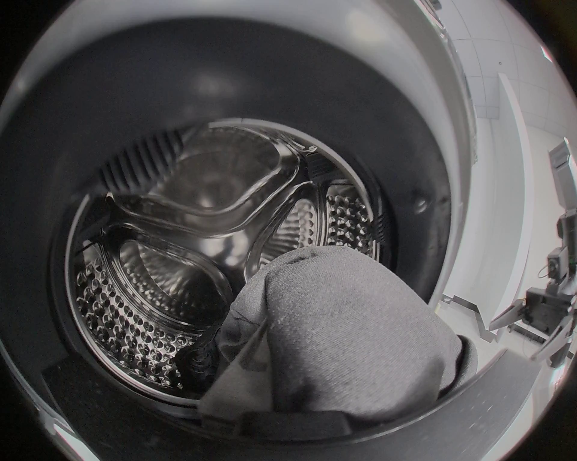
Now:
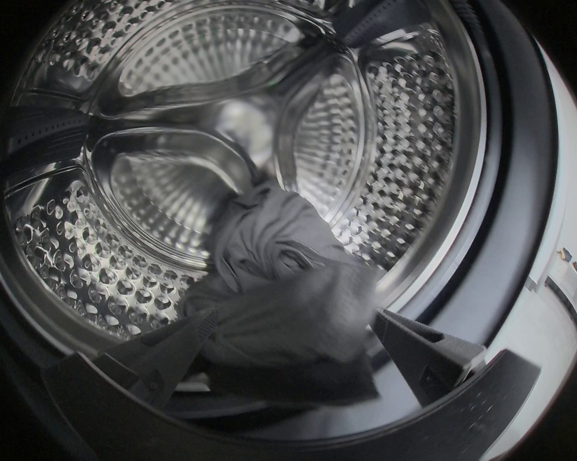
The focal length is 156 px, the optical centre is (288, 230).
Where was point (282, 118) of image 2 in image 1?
[253, 240]
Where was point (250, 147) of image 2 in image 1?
[229, 257]
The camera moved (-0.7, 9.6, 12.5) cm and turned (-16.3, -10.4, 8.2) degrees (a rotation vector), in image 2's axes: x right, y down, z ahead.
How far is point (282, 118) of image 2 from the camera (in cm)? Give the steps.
Same point in image 1: (253, 240)
Lens distortion: too large to triangulate
Depth ~ 19.4 cm
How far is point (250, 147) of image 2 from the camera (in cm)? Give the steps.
Same point in image 1: (229, 257)
Lens distortion: too large to triangulate
Depth ~ 20.2 cm
